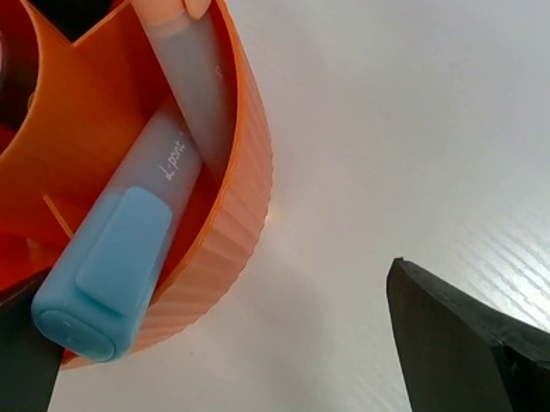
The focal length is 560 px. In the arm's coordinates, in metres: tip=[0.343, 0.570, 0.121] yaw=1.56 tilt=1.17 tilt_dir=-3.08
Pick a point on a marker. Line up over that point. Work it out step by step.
Marker: at (90, 305)
Going straight down, the gripper lands at: (269, 307)
Gap right in the picture ≈ -0.021 m
Gap up in the picture ≈ -0.011 m
Picture right, in the arm's axes = (cos(yaw), sin(yaw)) = (cos(1.56), sin(1.56)) = (0.011, 1.000)
Picture up, in the arm's axes = (-sin(yaw), cos(yaw)) = (-1.000, 0.011)
Move = gap right × picture right + gap up × picture up = -0.021 × (0.011, 1.000) + (-0.011) × (-1.000, 0.011) = (0.011, -0.021) m
Target = tip + move = (0.343, 0.570) + (0.011, -0.021) = (0.354, 0.549) m
Distance to move = √(0.011² + (-0.021)²) = 0.024 m
Lined up to begin with (within 0.02 m)? 0.024 ≥ 0.02, so no
